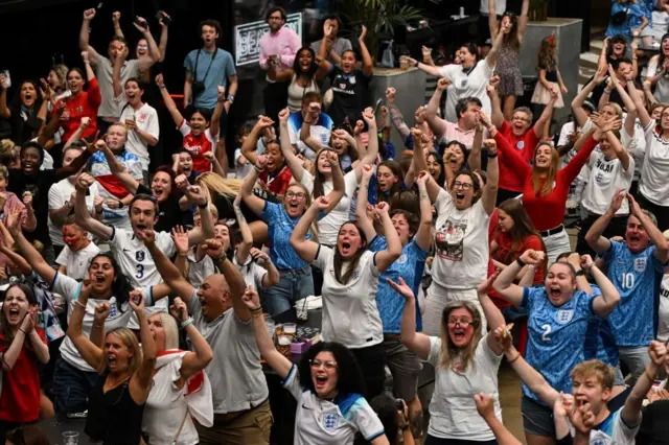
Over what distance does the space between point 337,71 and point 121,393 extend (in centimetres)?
866

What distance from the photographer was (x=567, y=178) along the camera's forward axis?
11.2 metres

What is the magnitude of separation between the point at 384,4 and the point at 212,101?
3096 millimetres

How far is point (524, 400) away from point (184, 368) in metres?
2.09

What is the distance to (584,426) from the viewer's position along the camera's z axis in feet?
23.1

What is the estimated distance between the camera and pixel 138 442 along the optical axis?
26.2 feet

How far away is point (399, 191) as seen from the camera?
1064cm

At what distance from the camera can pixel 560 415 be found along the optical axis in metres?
7.23

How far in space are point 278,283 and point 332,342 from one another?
8.35ft

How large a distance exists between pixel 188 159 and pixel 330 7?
20.1 ft

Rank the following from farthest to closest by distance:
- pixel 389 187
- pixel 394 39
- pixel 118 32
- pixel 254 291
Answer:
pixel 394 39, pixel 118 32, pixel 389 187, pixel 254 291

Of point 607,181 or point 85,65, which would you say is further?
point 85,65

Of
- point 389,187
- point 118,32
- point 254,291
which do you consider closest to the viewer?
point 254,291

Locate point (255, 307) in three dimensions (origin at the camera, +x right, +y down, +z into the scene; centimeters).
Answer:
(-46, 49, 805)

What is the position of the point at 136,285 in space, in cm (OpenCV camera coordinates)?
(-143, 46, 1001)

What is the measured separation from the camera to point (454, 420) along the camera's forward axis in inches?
319

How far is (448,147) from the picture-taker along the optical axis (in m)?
11.9

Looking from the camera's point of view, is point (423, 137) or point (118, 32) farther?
point (118, 32)

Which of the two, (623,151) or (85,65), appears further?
(85,65)

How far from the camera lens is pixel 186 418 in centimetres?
813

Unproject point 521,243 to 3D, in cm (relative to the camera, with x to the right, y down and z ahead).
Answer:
(141, 16, 1048)

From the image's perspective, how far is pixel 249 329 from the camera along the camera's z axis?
8.55m

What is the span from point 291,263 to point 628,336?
2675 mm
